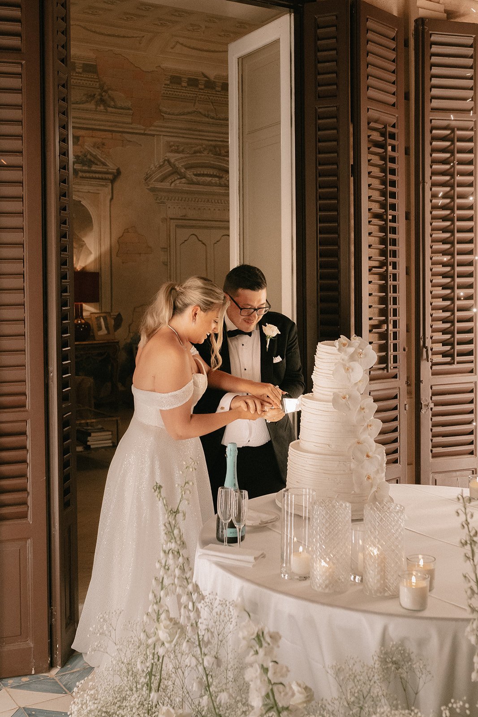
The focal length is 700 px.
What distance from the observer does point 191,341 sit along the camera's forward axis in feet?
9.52

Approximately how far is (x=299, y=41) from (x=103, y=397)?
22.0 feet

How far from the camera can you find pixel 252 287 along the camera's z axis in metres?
3.07

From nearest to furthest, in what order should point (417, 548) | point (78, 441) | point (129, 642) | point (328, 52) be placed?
point (129, 642)
point (417, 548)
point (328, 52)
point (78, 441)

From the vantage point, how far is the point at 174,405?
8.87 ft

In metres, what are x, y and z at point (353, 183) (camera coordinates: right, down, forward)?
(0.58, -0.90, 3.60)

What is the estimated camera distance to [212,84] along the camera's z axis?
956cm

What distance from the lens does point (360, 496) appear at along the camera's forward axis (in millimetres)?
2178

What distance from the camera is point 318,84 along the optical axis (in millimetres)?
3572

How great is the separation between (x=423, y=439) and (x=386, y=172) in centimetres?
146

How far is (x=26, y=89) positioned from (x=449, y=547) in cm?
242

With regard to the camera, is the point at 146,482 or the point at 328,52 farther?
the point at 328,52

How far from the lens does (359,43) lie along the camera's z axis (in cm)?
351

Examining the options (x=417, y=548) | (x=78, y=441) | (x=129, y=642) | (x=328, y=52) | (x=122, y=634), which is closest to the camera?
(x=129, y=642)

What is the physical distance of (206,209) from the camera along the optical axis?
397 inches

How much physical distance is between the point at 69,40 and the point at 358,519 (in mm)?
2475

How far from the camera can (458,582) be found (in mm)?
1781

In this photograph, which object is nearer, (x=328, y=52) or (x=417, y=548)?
(x=417, y=548)

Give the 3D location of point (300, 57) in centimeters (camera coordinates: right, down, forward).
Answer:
(32, -157, 366)

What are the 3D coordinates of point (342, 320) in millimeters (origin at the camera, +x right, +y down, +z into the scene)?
(531, -194, 3609)

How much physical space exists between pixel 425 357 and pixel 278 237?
104 centimetres

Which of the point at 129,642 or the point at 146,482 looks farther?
the point at 146,482

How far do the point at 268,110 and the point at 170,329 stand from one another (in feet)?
5.56
